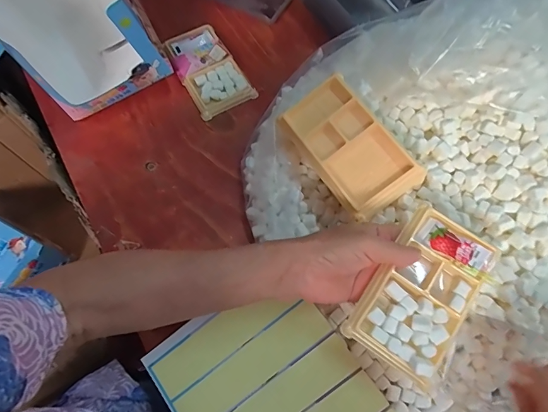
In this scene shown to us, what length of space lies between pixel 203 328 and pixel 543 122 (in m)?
0.39

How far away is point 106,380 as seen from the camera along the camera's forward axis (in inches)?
16.51

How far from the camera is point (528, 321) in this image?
0.33 metres

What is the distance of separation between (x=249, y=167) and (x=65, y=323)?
0.24 metres

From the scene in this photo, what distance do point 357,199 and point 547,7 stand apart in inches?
9.26

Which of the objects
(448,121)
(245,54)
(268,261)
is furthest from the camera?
(245,54)

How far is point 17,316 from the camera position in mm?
243

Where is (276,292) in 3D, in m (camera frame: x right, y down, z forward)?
(0.002, 0.071, 0.300)

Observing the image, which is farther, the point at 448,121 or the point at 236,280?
the point at 448,121

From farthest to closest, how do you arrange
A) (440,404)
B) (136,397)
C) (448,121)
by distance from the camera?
(136,397)
(448,121)
(440,404)

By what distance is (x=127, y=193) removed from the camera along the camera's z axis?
434 mm

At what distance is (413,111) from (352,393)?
11.66 inches

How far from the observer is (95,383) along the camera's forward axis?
1.355ft

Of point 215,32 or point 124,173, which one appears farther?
point 215,32

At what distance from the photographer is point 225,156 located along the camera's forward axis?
0.46 m

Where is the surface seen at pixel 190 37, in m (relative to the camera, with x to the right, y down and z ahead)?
(-0.117, -0.236, 0.512)

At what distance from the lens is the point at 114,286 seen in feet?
0.95

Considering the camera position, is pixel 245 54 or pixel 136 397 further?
pixel 245 54

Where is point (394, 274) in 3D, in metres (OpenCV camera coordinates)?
(0.101, 0.058, 0.307)

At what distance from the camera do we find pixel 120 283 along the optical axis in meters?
0.29

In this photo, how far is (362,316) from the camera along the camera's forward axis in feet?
0.97

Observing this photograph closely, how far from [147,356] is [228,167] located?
0.749 feet

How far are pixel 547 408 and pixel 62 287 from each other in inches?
13.89
